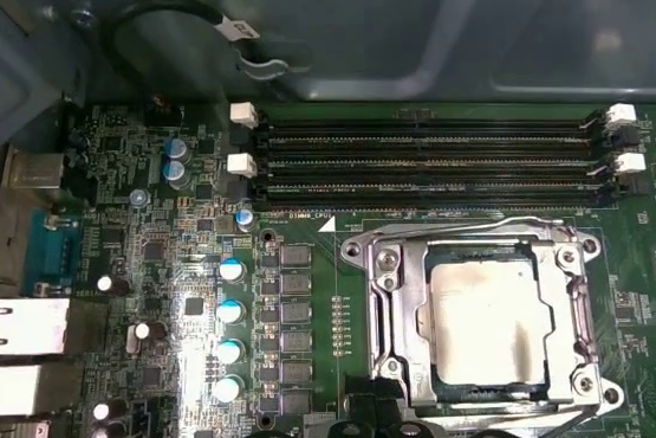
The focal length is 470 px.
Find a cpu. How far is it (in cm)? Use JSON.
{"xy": [487, 321], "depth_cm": 17.0}
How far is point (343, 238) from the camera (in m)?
0.18
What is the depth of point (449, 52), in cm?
17.0
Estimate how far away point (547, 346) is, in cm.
16.9
